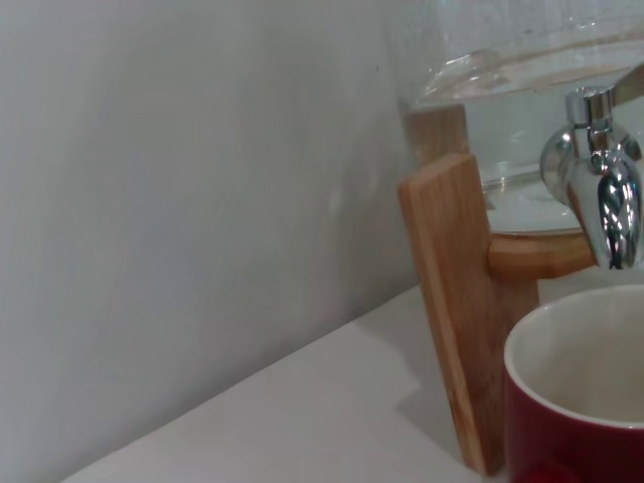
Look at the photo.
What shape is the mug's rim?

Round

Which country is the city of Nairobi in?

Kenya

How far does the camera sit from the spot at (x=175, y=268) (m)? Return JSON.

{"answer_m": 0.373}

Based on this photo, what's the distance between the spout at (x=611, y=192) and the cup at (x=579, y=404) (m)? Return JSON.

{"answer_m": 0.086}

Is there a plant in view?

No, there is no plant in view.

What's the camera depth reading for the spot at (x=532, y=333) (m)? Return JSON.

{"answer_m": 0.225}

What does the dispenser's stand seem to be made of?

Light brown wood

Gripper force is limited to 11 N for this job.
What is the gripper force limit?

11 N

